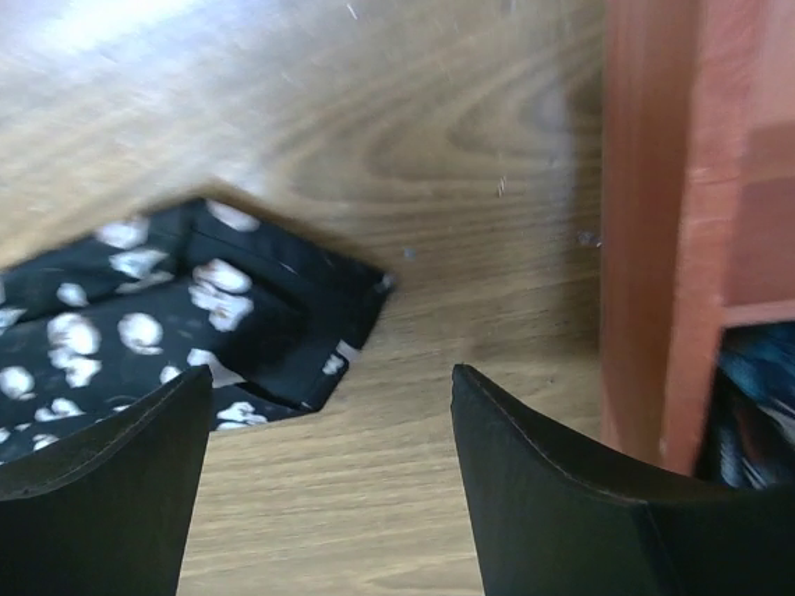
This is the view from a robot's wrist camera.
Question: Tool tip moves 7 millimeters along its heading. Still short of the coiled black flower-dotted fabric necktie at (31, 352) afterwards?
Answer: yes

Question: How much left-right adjustment before the fingers are lined up with the coiled black flower-dotted fabric necktie at (31, 352) in millimeters? Tell me briefly.
Answer: Best guess: 93 millimeters to the left.

